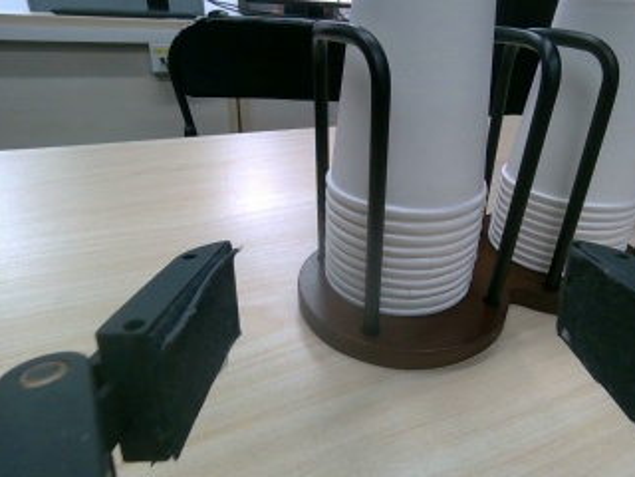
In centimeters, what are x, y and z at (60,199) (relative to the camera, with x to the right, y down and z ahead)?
(-19.4, -2.9, 34.4)

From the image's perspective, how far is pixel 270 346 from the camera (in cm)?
19.7

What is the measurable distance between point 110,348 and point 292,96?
1031mm

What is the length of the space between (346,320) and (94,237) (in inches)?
7.33

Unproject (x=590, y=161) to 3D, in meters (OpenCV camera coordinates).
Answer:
(0.121, -0.034, 0.180)

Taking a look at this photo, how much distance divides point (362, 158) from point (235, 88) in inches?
36.37

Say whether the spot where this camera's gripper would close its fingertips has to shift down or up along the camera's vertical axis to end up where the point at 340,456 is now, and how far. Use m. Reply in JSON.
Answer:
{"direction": "down", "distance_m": 0.068}

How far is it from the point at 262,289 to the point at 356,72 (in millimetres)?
124

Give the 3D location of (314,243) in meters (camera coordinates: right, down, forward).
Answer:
(-0.001, 0.003, 0.284)

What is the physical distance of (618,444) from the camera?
0.15 m

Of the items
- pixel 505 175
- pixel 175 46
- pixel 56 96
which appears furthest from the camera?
pixel 56 96

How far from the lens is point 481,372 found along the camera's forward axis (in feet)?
0.59

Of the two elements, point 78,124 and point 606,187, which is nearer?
point 606,187

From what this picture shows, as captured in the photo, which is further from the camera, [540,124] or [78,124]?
[78,124]

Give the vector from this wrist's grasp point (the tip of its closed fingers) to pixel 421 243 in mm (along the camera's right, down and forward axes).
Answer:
(24, -5, 65)

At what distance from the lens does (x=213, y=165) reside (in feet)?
1.37

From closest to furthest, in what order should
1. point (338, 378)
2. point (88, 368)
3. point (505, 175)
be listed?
point (88, 368) < point (338, 378) < point (505, 175)

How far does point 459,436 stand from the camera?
0.501 ft

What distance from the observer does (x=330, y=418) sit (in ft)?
0.53

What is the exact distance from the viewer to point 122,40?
133.7cm

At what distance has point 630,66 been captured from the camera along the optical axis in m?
0.18

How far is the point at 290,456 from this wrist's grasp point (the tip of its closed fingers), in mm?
82

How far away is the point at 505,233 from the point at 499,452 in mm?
89

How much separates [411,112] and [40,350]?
18.7cm

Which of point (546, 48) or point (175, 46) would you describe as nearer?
point (546, 48)

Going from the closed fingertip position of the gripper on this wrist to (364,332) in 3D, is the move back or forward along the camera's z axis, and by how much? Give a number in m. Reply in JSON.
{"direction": "forward", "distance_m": 0.074}

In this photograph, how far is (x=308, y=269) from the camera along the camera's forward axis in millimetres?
230
